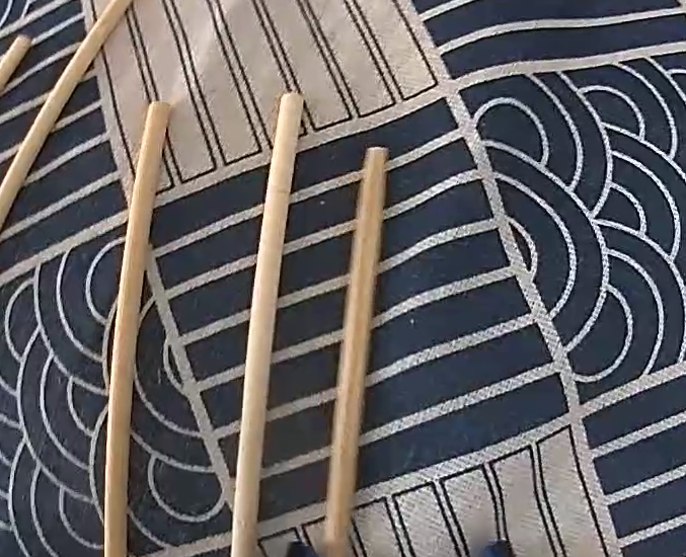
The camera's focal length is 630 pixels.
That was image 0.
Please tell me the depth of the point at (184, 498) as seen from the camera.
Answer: 0.123 metres
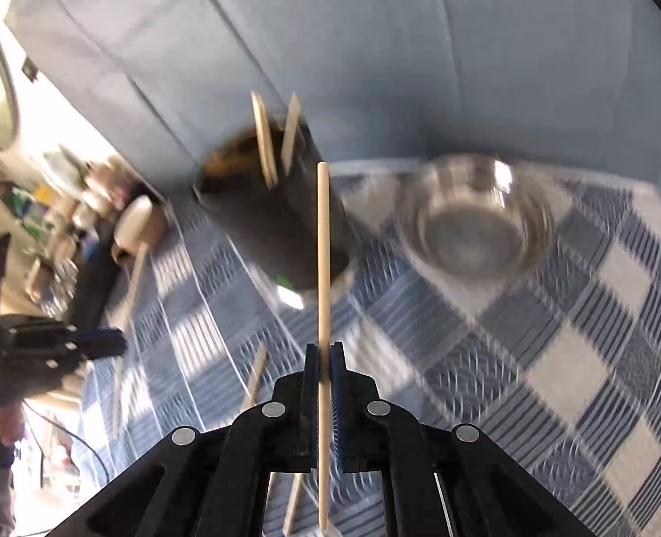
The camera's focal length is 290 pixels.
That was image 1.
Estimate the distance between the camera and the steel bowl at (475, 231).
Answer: 0.287 metres
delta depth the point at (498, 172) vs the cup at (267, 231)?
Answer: 0.058 metres
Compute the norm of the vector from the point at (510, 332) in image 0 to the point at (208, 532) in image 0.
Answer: 0.075 metres
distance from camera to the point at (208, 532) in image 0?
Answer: 0.121 metres
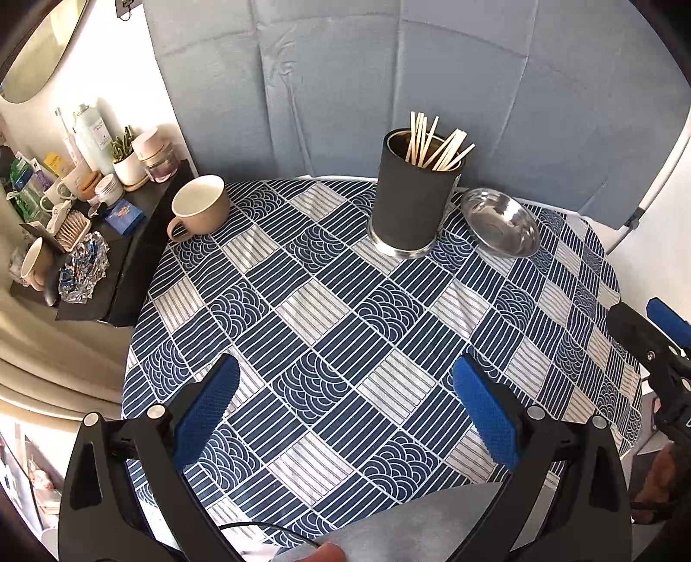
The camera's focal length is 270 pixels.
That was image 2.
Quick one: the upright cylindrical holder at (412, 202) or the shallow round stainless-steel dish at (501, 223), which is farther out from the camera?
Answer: the shallow round stainless-steel dish
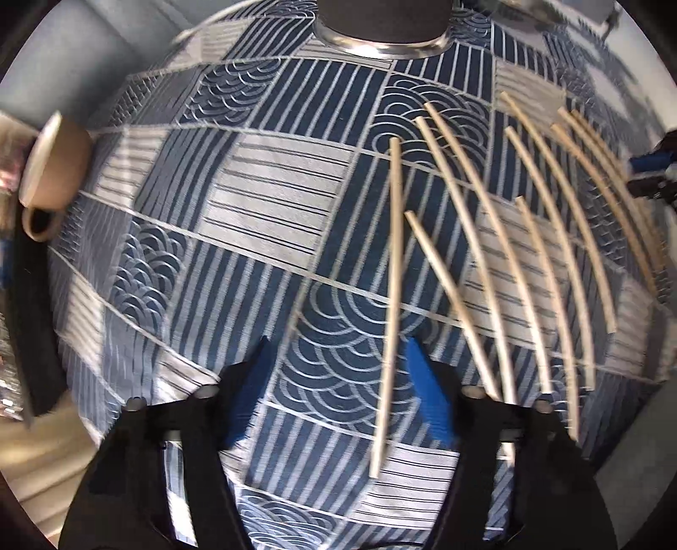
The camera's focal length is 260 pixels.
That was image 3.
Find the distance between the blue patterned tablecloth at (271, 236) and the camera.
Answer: 0.135 metres
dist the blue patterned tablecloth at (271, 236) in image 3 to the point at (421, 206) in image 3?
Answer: 0.082 metres
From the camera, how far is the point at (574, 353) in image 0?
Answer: 0.121 metres
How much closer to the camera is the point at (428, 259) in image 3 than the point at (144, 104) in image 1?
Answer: 0.191 metres
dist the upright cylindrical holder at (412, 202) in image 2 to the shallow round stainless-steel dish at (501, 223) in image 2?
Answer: 0.252 metres
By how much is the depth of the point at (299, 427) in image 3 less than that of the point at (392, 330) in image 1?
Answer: 0.141 metres
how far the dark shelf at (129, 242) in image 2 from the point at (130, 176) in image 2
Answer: 0.157 metres
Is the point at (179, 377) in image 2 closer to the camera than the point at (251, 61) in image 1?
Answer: no
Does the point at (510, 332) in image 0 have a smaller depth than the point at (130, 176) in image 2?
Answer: yes
